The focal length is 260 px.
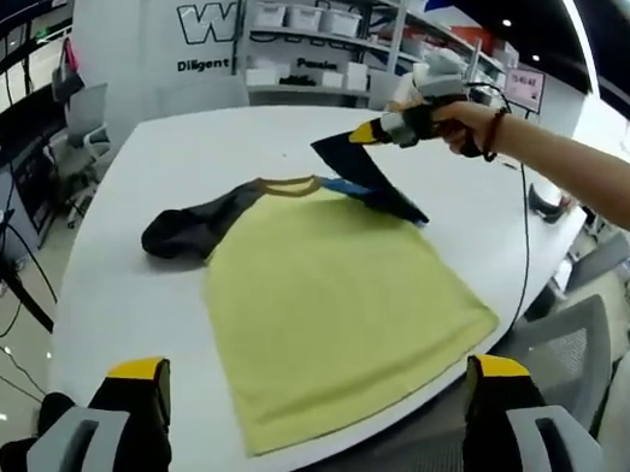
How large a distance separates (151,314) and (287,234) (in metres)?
0.228

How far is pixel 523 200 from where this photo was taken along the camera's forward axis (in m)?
0.732

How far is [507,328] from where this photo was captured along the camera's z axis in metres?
0.296

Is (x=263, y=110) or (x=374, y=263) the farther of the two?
(x=263, y=110)

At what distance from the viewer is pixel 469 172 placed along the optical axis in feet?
2.579

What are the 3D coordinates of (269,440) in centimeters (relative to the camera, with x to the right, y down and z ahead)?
(-4.1, 18.3, 17.3)

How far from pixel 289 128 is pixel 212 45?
2.120 m

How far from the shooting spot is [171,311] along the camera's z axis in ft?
0.858

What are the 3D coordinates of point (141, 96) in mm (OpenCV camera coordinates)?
(-1679, -1384, 1788)

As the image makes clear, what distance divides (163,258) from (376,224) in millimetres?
348

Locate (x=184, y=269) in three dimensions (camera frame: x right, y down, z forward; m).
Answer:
(-0.177, 0.043, 0.313)

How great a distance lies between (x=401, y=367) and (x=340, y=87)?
2.679m

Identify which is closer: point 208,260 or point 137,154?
point 208,260

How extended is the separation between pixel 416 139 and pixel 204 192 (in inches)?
15.10

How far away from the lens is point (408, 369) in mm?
244

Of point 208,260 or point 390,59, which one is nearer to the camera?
point 208,260

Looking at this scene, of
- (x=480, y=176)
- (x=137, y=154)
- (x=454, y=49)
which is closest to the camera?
(x=137, y=154)

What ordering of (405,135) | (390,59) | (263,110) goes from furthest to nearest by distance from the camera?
(390,59), (263,110), (405,135)

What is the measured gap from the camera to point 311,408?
20.2cm

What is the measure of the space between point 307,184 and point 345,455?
1.504 feet

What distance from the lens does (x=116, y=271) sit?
287mm

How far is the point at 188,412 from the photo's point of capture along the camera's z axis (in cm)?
17.9

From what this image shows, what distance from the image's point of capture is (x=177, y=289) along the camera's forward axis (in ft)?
0.939
